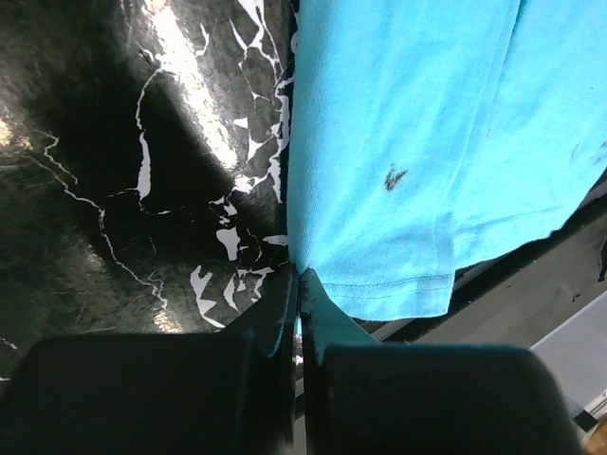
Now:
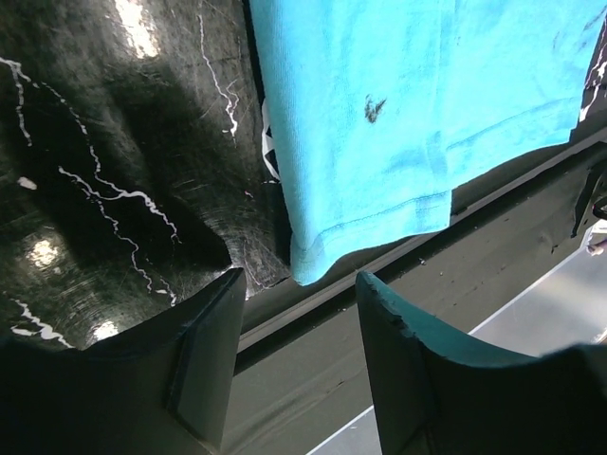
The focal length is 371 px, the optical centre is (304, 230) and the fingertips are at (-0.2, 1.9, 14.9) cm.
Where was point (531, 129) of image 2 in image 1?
[537, 228]
